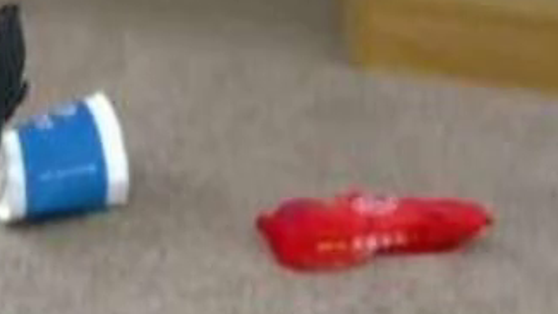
Operator: distance camera the cup
Measure in inches.
Robot: 29.0 in
Operator: Determine the length of the red wrapper. Measure in inches.
Robot: 8.8 in
